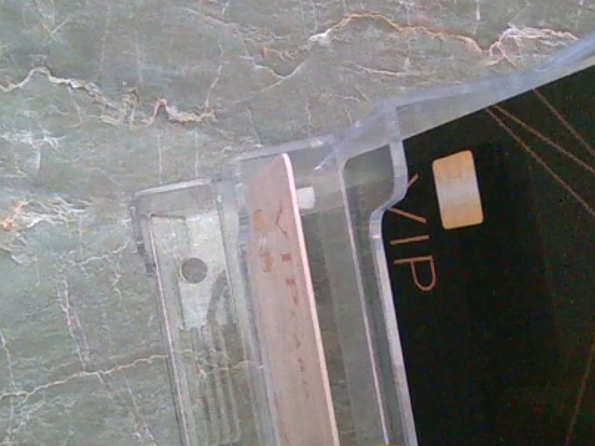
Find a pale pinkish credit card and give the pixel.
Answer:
(290, 303)

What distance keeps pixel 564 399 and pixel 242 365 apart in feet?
0.319

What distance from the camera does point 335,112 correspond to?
15.8 centimetres

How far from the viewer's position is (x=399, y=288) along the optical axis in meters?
0.098

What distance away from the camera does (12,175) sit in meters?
0.157

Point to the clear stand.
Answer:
(185,331)

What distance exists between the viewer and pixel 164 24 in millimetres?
159

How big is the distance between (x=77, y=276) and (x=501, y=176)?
0.118 meters

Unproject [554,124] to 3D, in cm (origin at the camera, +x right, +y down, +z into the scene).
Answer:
(3.2, -1.2, 7.1)

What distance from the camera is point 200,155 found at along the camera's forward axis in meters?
0.157

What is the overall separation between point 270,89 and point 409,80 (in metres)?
0.038

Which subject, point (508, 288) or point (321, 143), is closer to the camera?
point (508, 288)

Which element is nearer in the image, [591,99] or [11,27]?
[591,99]

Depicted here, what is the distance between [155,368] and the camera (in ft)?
0.506

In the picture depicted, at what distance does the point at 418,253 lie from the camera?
93mm

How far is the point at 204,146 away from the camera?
15.7 centimetres

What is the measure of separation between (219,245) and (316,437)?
7.5cm

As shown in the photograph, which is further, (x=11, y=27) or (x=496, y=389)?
(x=11, y=27)

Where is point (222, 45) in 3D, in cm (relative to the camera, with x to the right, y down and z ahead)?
(-2.0, -4.8, 15.9)
